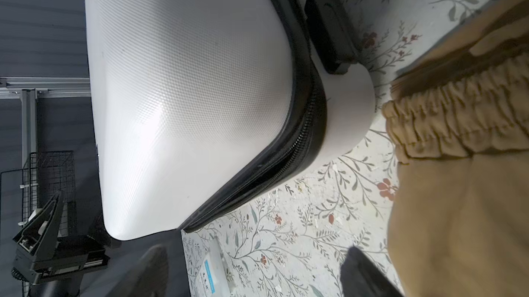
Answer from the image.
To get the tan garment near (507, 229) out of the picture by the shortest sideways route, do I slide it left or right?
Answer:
Right.
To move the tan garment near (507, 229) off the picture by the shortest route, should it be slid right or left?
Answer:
Right.
